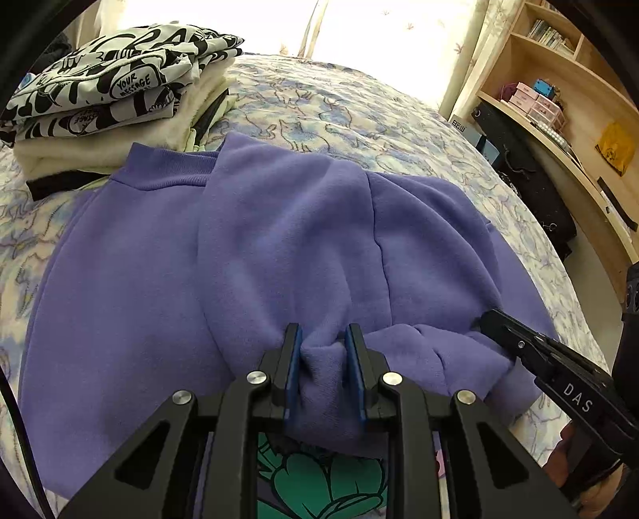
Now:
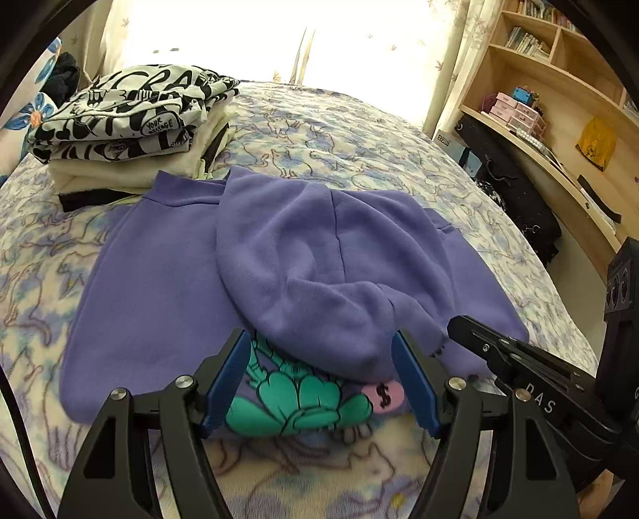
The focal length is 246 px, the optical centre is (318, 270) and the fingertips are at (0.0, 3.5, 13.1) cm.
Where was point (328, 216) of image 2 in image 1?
[365, 211]
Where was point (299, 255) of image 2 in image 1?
[327, 271]
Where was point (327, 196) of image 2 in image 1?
[363, 181]
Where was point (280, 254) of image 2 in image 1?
[298, 272]
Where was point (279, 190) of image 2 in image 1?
[294, 169]
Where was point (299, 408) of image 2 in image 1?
[332, 500]
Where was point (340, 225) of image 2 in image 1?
[381, 225]
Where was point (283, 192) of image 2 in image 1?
[300, 172]
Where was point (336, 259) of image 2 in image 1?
[379, 279]
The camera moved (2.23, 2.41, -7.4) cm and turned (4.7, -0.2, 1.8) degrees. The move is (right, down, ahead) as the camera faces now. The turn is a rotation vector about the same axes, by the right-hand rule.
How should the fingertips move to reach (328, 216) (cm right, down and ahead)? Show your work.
Same point in image 1: (365, 211)
Lens distortion: small
Without the rotation = (365, 211) rotated by (-4.7, 0.2, -1.8) degrees = (364, 231)
Shift in x = 364 - 328 = 36 px
Pixels from centre = 364 - 318 = 46 px
Depth = (focal length * move right - pixels from centre * move ahead) / shift = (246 * 2.23 - 46 * (-7.4)) / 36 = (548.58 - (-340.4)) / 36 = 888.98 / 36 = 24.7 cm
Right of the camera ~ 1.1 cm
Down from the camera ~ -5.6 cm
From the fingertips = (right, down, depth) - fingertips = (1.1, -5.6, 24.7) - (0.0, 3.5, 13.1) = (1.1, -9.1, 11.6) cm
Between the fingers? no
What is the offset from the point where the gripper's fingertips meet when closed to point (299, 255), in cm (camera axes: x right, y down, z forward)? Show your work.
Same point in image 1: (327, 271)
Lens distortion: small
Without the rotation = (327, 271) rotated by (-4.7, 0.2, -1.8) degrees = (328, 291)
Shift in y = 291 - 255 = 36 px
Pixels from centre = 291 - 270 = 21 px
Depth = (focal length * move down - pixels from centre * move ahead) / shift = (246 * 2.41 - 21 * (-7.4)) / 36 = (592.86 - (-155.4)) / 36 = 748.26 / 36 = 20.8 cm
Right of the camera = (x - centre x) * depth / focal length = (299 - 318) * 20.8 / 246 = -1.6 cm
Down from the camera = (y - centre y) * depth / focal length = (255 - 270) * 20.8 / 246 = -1.3 cm
From the fingertips = (right, down, depth) - fingertips = (-1.6, -1.3, 20.8) - (0.0, 3.5, 13.1) = (-1.6, -4.8, 7.7) cm
Between the fingers? no
